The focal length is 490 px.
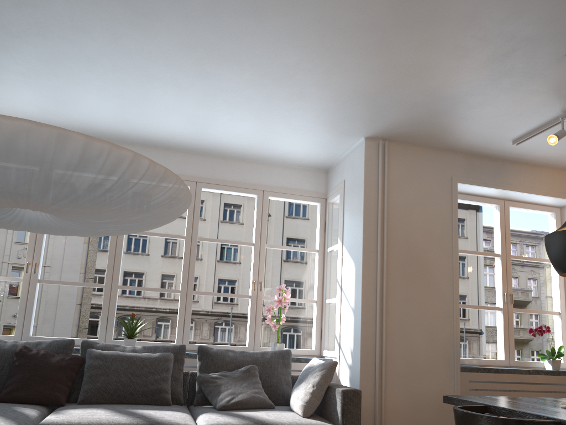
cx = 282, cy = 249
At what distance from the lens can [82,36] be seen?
3.11m

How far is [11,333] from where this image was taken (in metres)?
54.6

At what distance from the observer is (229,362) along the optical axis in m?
4.04

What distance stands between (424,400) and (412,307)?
2.57 ft

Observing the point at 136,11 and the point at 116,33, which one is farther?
the point at 116,33

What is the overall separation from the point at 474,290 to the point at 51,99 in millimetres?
50742

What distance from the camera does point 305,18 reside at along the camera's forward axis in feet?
9.26

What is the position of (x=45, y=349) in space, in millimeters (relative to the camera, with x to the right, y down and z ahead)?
(-1811, 761, 3720)

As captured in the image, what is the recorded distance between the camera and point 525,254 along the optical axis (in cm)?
5566

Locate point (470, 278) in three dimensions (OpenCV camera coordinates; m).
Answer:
(19.16, 2.94, 50.06)

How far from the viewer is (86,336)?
5549 centimetres

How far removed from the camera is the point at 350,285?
4404 mm

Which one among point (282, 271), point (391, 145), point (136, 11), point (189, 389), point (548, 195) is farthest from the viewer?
point (282, 271)

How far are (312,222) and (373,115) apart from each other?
172 feet

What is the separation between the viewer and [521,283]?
54.9 metres

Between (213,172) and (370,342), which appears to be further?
(213,172)

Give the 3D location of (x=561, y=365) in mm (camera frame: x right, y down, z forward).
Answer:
(2754, 1149, 4838)

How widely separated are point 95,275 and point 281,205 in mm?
23540

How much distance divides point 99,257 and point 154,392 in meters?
58.6

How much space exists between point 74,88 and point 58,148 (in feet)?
7.89

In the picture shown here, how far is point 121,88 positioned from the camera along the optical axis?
3.74 m

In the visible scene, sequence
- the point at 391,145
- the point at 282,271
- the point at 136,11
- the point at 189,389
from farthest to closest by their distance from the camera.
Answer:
the point at 282,271 > the point at 391,145 > the point at 189,389 > the point at 136,11

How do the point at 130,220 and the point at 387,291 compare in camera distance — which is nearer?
the point at 130,220
